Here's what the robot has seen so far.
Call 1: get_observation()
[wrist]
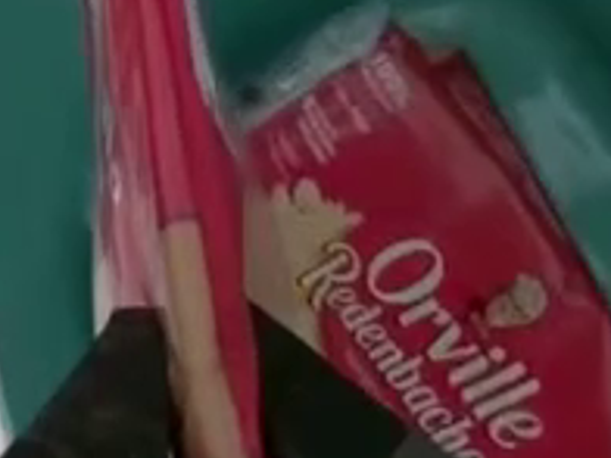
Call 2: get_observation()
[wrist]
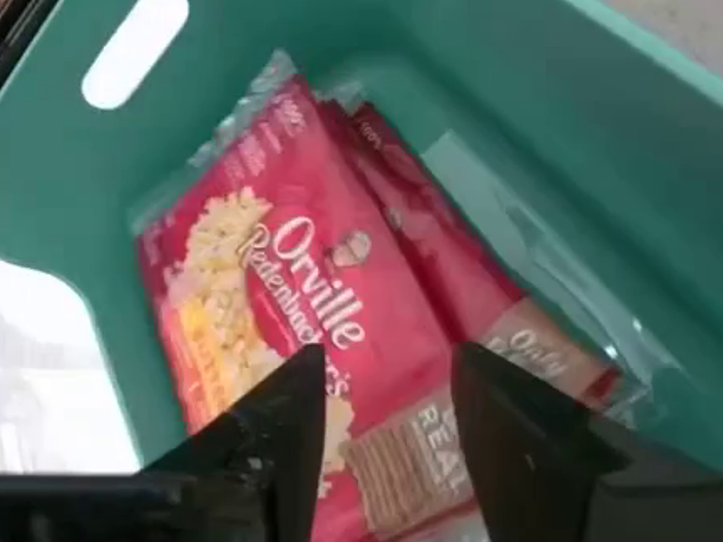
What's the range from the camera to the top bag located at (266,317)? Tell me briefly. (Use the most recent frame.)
Depth: 18.6 cm.
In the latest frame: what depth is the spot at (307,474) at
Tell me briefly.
Close to 7.9 cm.
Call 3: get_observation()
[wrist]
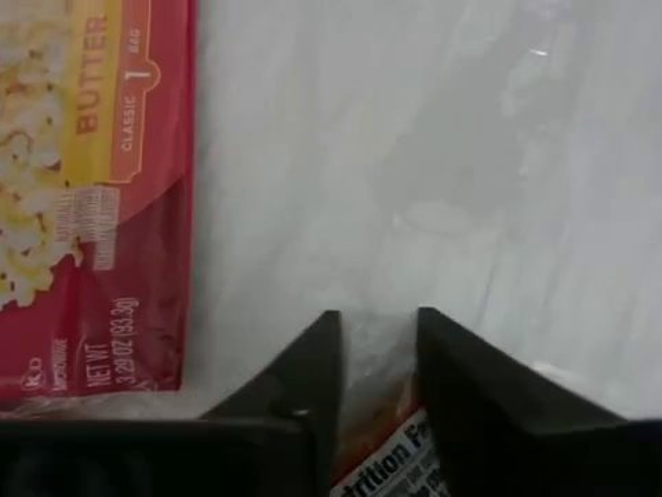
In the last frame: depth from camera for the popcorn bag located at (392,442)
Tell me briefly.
It's 9.1 cm away.
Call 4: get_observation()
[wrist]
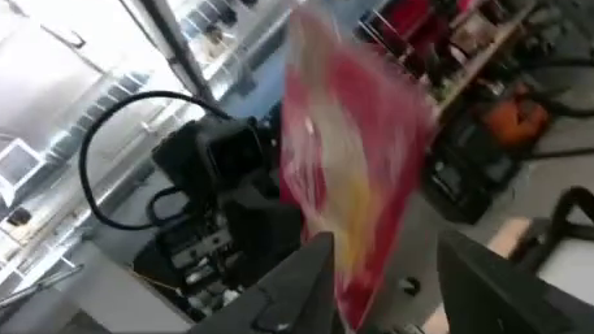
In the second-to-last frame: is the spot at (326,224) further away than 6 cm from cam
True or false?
True.
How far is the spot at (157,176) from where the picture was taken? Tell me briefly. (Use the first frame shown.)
Somewhere near 9.0 cm.
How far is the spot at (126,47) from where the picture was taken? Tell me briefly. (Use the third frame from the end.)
Close to 21.6 cm.
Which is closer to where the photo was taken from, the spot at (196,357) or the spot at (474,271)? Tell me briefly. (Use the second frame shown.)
That's the spot at (474,271).
